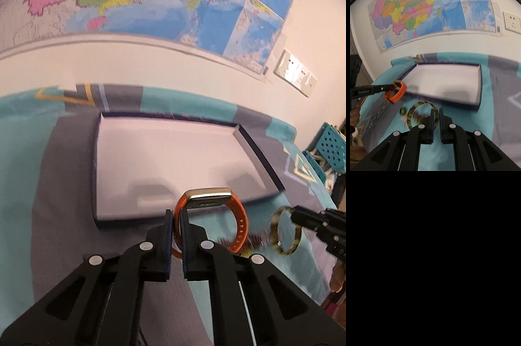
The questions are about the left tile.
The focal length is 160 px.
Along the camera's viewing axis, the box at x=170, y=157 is 0.255 m out.
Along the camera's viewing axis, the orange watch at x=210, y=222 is 0.202 m out.
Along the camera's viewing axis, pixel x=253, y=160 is 0.314 m out.
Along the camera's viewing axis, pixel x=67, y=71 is 0.234 m out.
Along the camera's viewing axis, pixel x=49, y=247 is 0.123 m out.
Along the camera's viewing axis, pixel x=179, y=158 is 0.259 m out.
